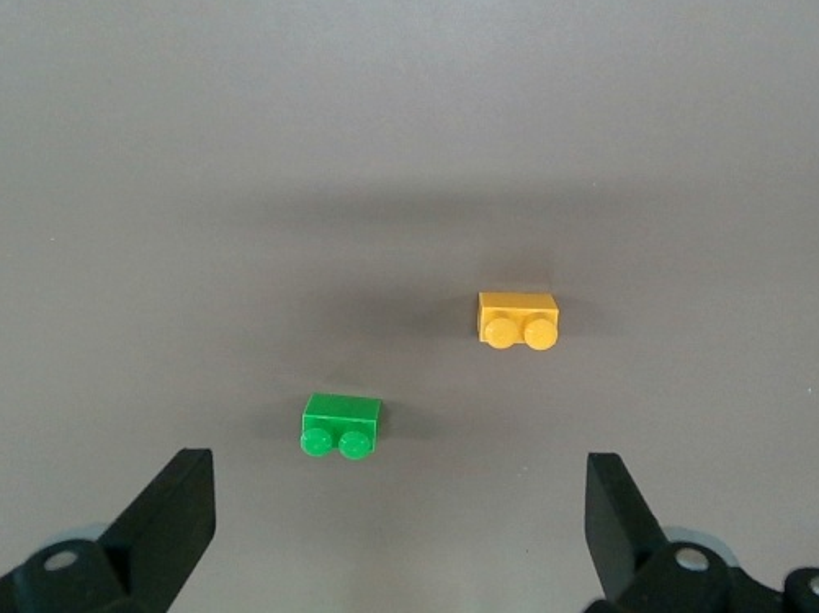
**Question:** the yellow block located at column 519, row 322 how wide
**Answer:** 64 mm

